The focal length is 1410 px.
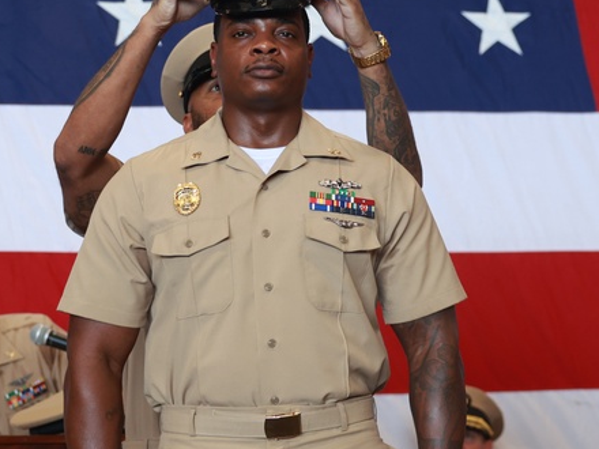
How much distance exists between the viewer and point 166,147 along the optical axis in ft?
8.86

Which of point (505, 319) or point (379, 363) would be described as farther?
point (505, 319)

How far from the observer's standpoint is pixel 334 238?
2.57 meters

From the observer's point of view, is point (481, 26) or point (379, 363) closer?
point (379, 363)

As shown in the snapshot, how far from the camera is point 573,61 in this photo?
548 centimetres

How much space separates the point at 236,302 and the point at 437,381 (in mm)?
404

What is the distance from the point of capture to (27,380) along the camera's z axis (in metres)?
4.71

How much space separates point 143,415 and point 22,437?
52 centimetres

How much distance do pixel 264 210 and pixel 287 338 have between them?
26cm

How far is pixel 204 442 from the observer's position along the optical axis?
2.46m

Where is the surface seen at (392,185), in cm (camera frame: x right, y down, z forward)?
(18, -7, 270)

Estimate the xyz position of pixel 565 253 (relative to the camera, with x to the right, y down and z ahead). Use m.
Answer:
(1.00, 0.11, 5.32)

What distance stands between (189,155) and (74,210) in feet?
2.51

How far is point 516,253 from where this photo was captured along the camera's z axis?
5.29 meters

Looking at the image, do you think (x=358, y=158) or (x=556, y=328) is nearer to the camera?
(x=358, y=158)

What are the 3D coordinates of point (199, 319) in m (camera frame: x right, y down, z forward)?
(-0.18, 0.17, 2.52)

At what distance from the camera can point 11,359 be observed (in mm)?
4741

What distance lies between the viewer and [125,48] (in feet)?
10.3

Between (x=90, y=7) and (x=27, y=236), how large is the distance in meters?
0.90

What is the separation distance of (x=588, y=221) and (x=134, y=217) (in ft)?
10.1

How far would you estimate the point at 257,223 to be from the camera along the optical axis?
258 centimetres
